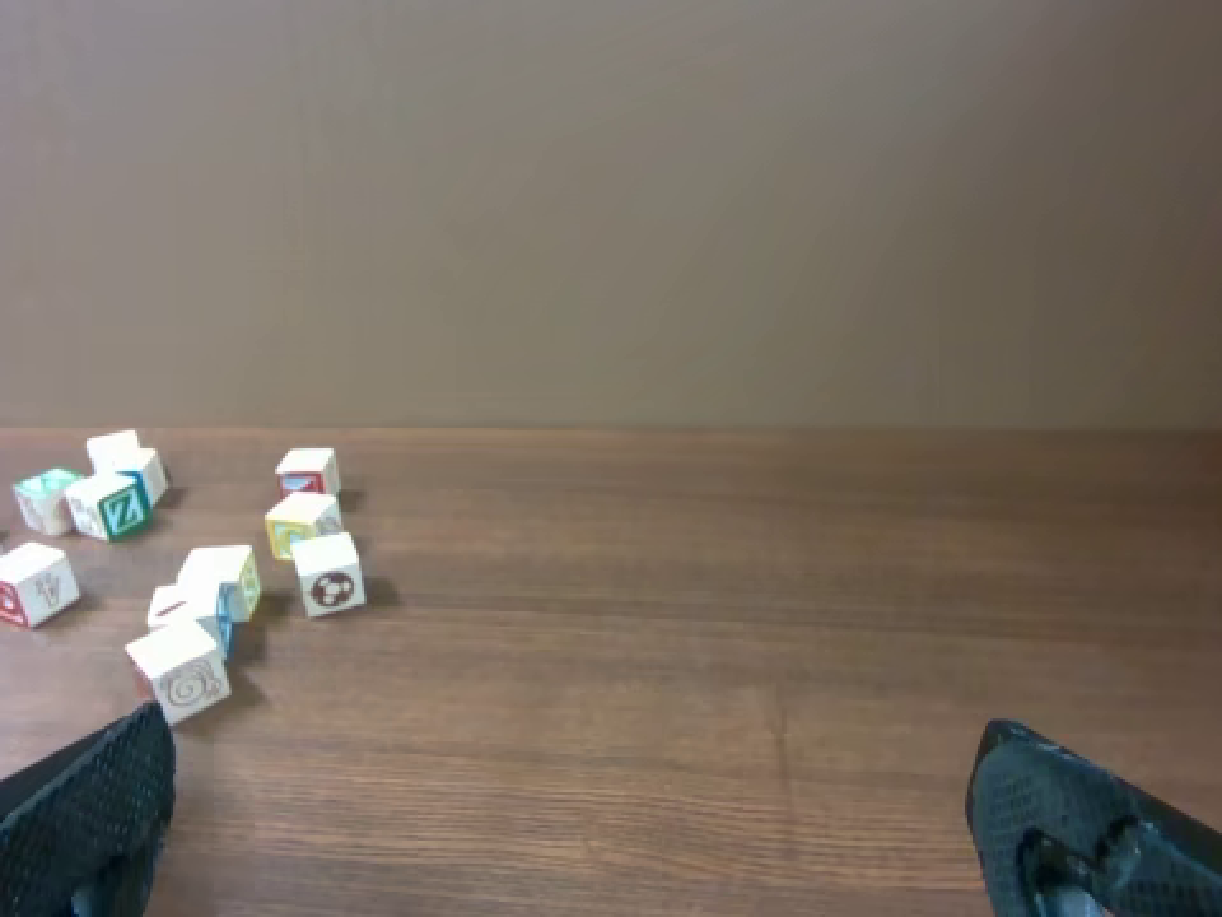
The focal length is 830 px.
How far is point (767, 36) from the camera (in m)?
0.507
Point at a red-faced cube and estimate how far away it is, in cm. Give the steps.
Pixel: (29, 582)
Edge pixels: (12, 550), (46, 616)
Apparent span = √((46 - 12)² + (616 - 550)²) = 74 px
Actual span ≈ 4.0 cm
Distance from the camera = focal length × actual span / apparent span = 830 × 4.0 / 74 = 44.9 cm
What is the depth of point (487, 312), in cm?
60.4
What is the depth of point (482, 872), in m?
0.290
